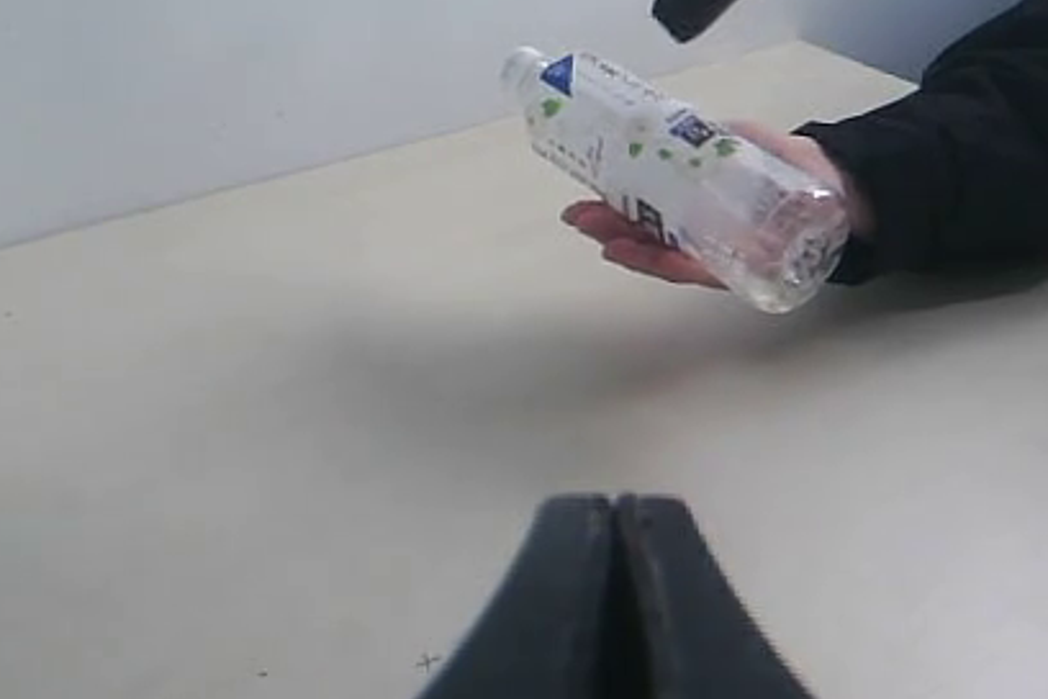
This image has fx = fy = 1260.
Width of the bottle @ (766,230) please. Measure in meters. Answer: ~0.056 m
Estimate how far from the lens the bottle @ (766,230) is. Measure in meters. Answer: ~0.513 m
